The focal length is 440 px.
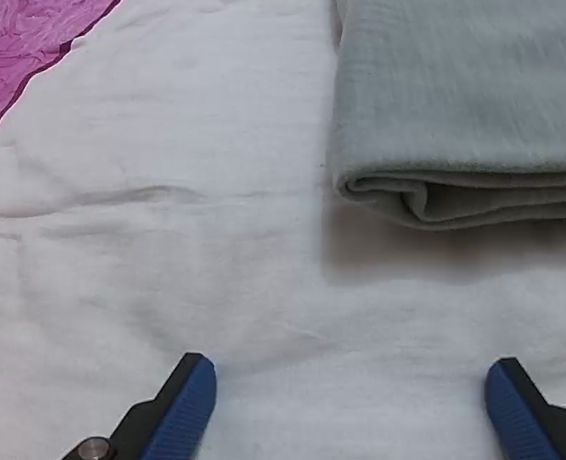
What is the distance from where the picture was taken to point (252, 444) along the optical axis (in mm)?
96

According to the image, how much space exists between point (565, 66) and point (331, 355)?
0.134m

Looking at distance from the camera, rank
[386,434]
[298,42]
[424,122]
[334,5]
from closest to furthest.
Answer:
1. [386,434]
2. [424,122]
3. [298,42]
4. [334,5]

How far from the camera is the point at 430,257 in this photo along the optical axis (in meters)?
0.123

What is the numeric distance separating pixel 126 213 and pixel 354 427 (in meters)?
0.099

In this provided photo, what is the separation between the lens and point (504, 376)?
0.089 meters

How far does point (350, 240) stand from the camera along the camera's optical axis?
12.8cm

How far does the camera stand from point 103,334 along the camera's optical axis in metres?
0.117

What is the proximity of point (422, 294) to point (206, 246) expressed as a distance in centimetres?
6.5

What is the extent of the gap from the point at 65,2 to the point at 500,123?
1.286 ft

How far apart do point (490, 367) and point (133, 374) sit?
3.80 inches

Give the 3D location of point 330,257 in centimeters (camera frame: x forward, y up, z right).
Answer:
(12.5, -0.8, 1.4)

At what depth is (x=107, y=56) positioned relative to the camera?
222 millimetres

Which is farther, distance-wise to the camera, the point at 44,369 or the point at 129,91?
the point at 129,91

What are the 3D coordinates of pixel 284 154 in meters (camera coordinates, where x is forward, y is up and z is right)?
(0.148, 0.026, 0.000)

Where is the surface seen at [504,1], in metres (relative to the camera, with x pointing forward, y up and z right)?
(0.153, 0.103, 0.093)

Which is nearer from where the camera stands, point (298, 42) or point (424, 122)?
point (424, 122)

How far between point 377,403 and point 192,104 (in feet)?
0.449

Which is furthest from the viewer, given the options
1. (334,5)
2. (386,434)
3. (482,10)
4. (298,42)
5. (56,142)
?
(334,5)

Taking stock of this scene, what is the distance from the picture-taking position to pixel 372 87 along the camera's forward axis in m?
0.128

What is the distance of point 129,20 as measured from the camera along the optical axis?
0.860 feet

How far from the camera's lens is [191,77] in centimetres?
19.0

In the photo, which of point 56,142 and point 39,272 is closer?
point 39,272
